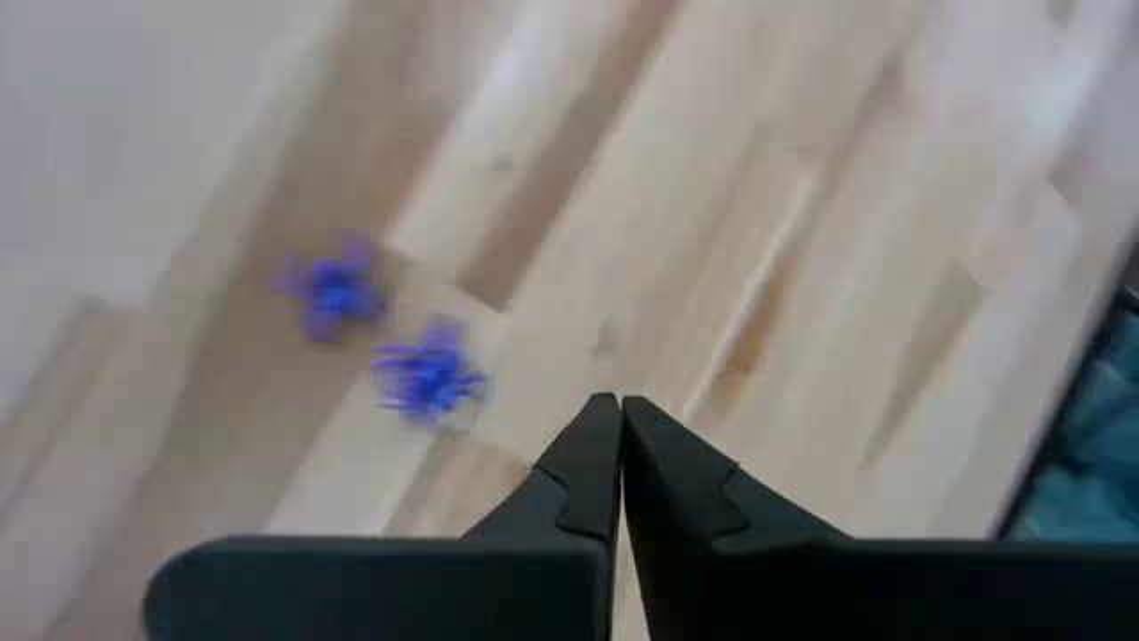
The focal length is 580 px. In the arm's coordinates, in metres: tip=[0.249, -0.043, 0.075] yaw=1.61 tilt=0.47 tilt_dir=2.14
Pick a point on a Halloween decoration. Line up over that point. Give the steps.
Halloween decoration: at (424, 376)
Where the gripper would land: (496, 355)
Error right in the picture ≈ -0.023 m
Error up in the picture ≈ -0.005 m
Picture right, in the arm's axes = (cos(yaw), sin(yaw)) = (cos(1.61), sin(1.61)) = (-0.039, 0.999)
Picture up, in the arm's axes = (-sin(yaw), cos(yaw)) = (-0.999, -0.039)
Move = error right × picture right + error up × picture up = -0.023 × (-0.039, 0.999) + (-0.005) × (-0.999, -0.039) = (0.006, -0.023) m
New position = tip + move = (0.249, -0.043) + (0.006, -0.023) = (0.255, -0.066) m
Distance to move = √(0.006² + (-0.023)²) = 0.024 m
Lined up before moving (within 0.02 m)? 0.024 ≥ 0.02, so no
